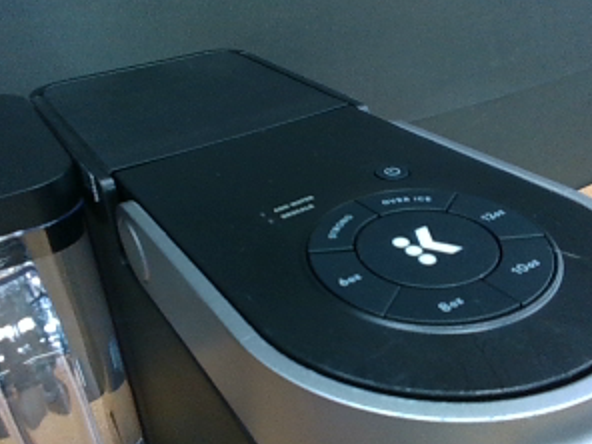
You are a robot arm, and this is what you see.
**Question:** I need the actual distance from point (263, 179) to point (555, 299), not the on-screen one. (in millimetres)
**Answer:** 104

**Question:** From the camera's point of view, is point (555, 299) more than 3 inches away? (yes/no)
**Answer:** Yes.

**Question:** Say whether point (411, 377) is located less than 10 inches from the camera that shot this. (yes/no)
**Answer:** Yes.

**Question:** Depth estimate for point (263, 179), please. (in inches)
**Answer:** 8.3

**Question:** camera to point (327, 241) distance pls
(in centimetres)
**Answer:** 17.2

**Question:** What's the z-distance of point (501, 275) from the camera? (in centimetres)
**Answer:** 15.3

